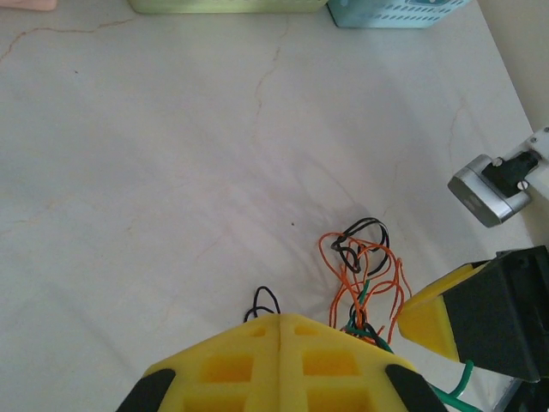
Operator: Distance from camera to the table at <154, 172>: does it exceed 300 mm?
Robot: No.
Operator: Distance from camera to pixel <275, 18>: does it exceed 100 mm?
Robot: Yes.
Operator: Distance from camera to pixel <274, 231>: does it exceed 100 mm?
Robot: Yes.
